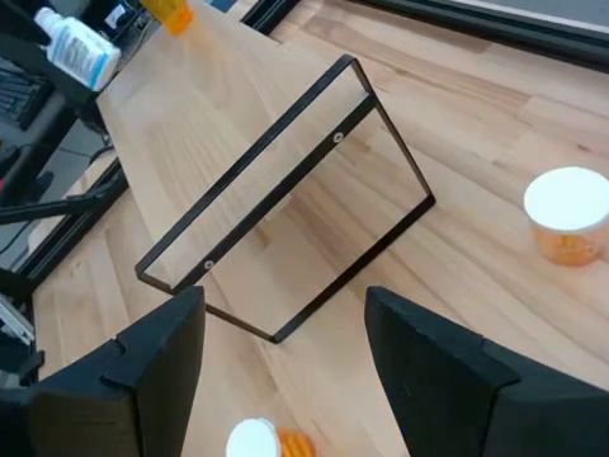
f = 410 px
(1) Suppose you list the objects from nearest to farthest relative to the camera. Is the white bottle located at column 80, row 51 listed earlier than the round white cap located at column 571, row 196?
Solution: No
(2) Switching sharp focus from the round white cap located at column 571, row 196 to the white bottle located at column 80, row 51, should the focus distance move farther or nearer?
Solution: Farther
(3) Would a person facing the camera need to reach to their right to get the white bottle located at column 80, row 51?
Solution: Yes
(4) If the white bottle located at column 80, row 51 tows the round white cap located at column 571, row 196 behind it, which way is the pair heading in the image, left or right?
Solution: Left
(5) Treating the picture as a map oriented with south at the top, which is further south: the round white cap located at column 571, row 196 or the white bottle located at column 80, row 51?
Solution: The white bottle
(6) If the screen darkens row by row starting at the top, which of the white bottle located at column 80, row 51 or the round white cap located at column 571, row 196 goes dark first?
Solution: The white bottle
